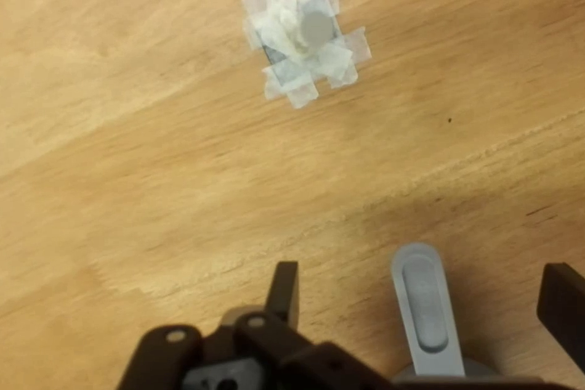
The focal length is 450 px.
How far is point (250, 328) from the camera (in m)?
0.112
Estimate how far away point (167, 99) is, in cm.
19.9
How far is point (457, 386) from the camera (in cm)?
9.5
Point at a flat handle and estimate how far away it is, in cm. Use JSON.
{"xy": [427, 308], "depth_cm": 17.1}
